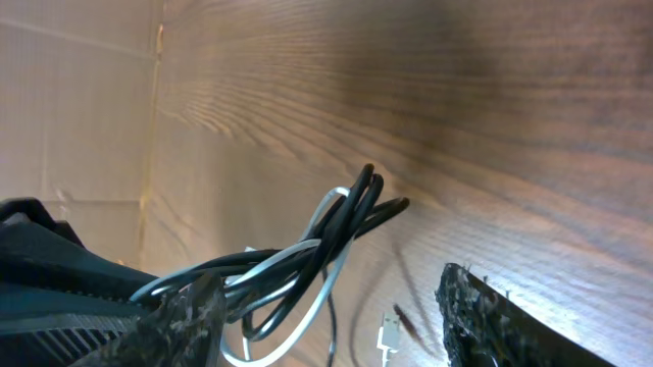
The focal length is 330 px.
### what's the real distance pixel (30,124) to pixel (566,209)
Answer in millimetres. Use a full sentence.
A straight line from pixel (30,124) to pixel (566,209) would be 967 mm long.

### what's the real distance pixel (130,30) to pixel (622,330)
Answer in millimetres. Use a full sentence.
A straight line from pixel (130,30) to pixel (622,330) would be 987 mm long.

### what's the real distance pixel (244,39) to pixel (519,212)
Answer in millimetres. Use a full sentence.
A straight line from pixel (244,39) to pixel (519,212) would be 421 mm long.

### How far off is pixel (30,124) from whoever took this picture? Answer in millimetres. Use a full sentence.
Pixel (30,124) has a depth from the camera of 728 mm.

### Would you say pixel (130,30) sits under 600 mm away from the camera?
No

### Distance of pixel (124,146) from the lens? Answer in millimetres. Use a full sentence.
Along the camera's viewing axis, pixel (124,146) is 848 mm out.

